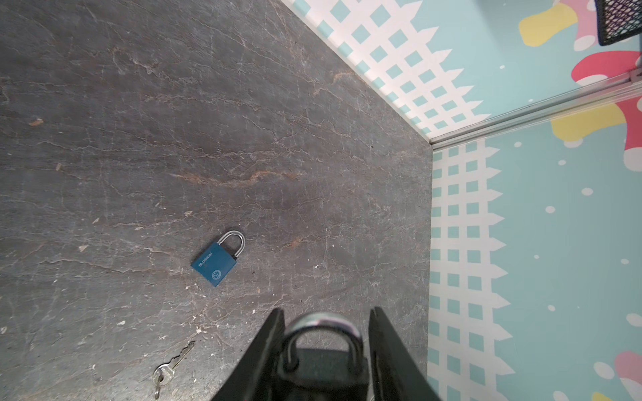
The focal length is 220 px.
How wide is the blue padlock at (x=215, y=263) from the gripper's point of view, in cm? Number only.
3.6
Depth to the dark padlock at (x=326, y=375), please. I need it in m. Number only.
0.074
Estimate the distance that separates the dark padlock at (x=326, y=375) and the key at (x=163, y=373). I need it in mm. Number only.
260
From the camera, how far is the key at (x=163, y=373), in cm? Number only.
23.2
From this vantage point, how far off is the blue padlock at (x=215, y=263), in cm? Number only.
26.4
